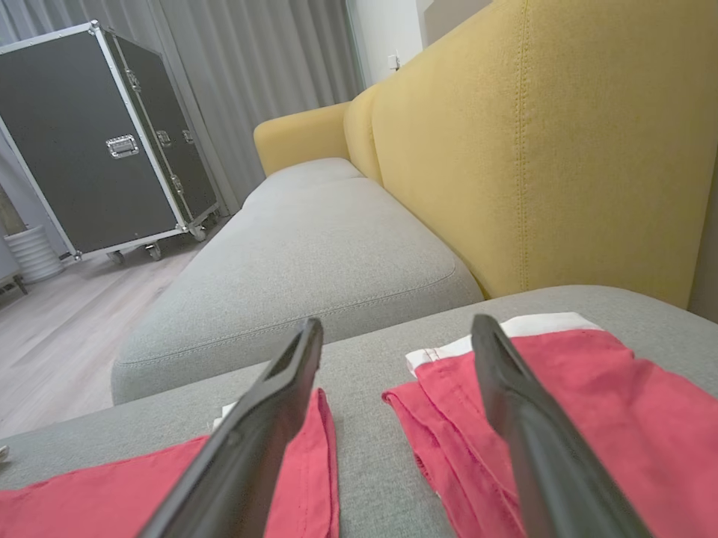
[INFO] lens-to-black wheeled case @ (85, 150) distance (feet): 7
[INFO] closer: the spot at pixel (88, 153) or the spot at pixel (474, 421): spot at pixel (474, 421)
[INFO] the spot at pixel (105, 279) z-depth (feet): 8
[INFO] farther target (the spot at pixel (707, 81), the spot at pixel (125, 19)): spot at pixel (125, 19)
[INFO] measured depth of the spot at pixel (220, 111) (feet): 11
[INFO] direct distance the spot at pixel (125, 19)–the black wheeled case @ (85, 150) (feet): 5
